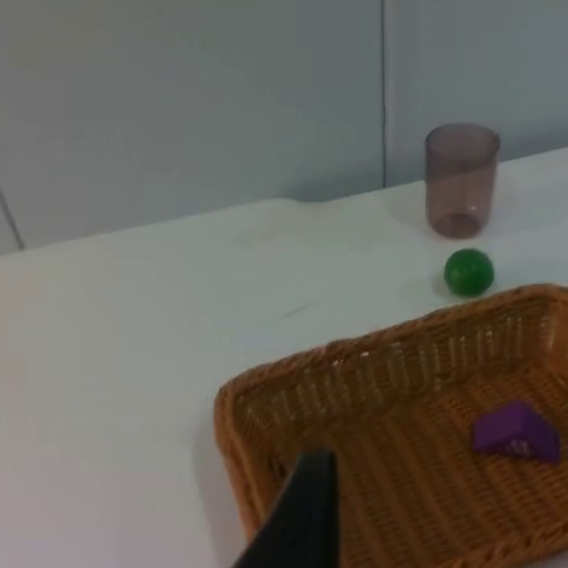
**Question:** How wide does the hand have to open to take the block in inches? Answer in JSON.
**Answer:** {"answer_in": 1.5}

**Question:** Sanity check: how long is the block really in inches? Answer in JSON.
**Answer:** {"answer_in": 2.3}

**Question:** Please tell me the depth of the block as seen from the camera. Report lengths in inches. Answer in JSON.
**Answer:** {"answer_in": 20.4}

